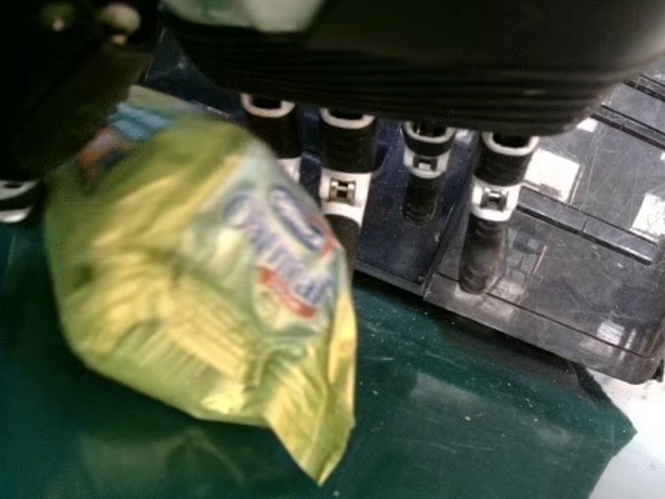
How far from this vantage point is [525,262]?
19.0cm

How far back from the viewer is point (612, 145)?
7.01 inches

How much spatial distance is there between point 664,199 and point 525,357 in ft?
0.27

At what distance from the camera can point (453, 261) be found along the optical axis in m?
0.20

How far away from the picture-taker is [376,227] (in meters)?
0.23

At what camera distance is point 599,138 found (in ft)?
0.59

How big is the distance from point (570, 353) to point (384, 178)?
103 mm

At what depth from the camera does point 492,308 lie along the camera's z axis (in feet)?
0.64

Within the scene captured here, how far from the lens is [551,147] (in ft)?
0.60

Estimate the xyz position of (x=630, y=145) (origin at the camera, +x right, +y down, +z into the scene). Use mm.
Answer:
(108, -38, 177)

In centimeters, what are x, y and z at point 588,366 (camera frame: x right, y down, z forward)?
(9.7, 4.6, 18.9)

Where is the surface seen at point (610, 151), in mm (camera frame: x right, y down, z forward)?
(101, -35, 179)

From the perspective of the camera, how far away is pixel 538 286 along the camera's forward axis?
0.623 ft

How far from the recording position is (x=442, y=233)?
218 mm

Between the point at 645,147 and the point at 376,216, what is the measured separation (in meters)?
0.11

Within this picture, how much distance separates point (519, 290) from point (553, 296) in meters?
0.01

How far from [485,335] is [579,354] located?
37mm
